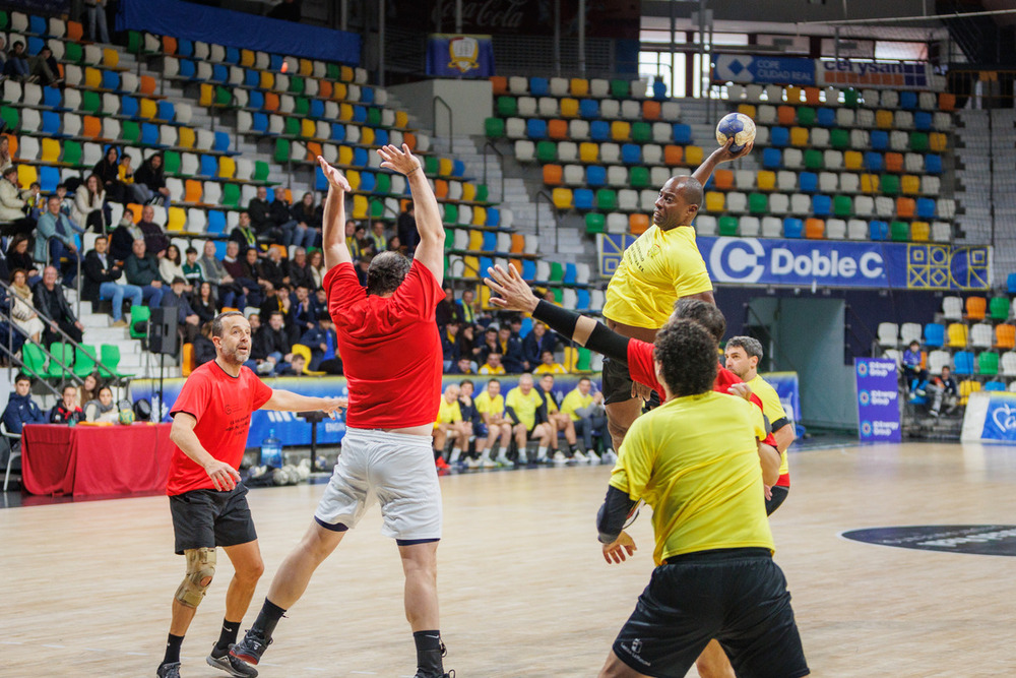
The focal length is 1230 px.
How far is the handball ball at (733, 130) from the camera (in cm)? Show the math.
Opposite edges: (736, 112), (736, 153)
Physical size ≈ 22.4 cm
Apparent size = 153 - 112 = 41 px
Distance from the camera = focal length * physical size / apparent size = 1230 * 22.4 / 41 = 672.0 cm
